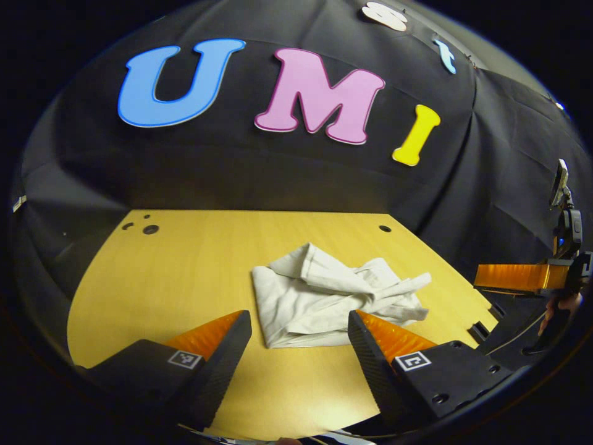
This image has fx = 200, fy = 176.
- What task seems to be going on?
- Handling or folding a white cloth
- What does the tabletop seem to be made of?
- It seems to be made of light-colored wood or a wood-look laminate.
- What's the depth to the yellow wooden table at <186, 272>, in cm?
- 38.5 centimetres
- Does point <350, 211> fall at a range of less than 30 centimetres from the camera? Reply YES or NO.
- NO
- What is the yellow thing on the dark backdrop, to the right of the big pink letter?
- A letter I
